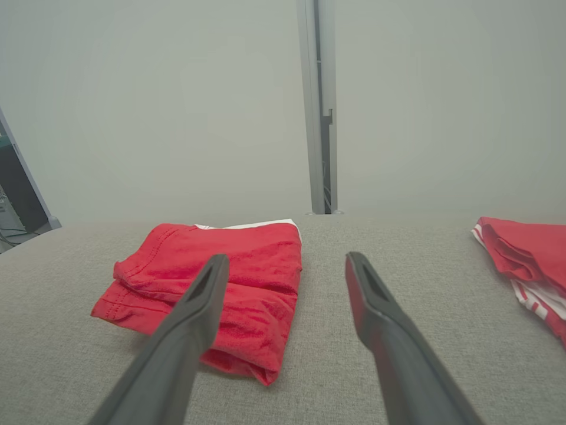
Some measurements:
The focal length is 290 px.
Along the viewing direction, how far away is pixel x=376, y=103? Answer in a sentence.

The distance between the lens and pixel x=376, y=103 is 67.7 cm.

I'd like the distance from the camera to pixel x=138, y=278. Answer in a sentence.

Along the camera's viewing axis, pixel x=138, y=278 is 22.7 cm out.

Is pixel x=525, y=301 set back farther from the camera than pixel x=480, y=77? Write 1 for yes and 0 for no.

0

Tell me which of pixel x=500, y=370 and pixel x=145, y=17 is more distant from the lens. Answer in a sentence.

In terms of distance to the camera, between pixel x=500, y=370 and pixel x=145, y=17 the larger belongs to pixel x=145, y=17.

